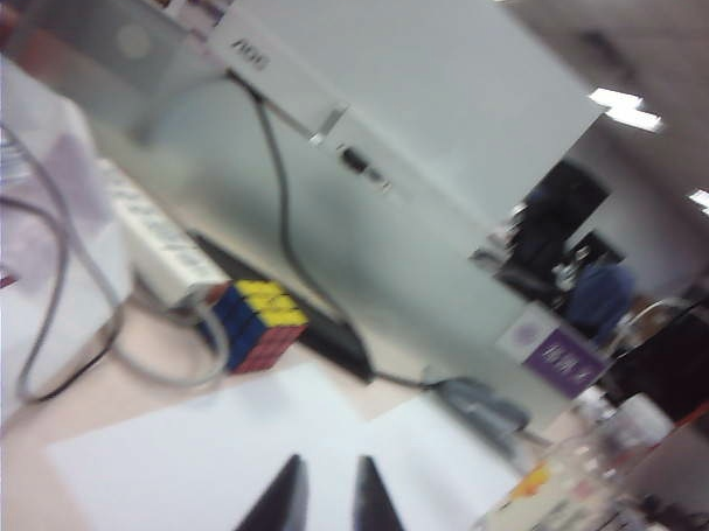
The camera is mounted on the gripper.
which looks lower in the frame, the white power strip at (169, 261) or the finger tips In the frame, the finger tips appear lower than the white power strip at (169, 261).
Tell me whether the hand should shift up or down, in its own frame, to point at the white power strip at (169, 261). You'd move down.
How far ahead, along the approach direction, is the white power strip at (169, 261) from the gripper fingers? Close to 12.7 inches.
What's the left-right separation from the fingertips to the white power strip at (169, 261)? Just about 6.9 inches to the left.
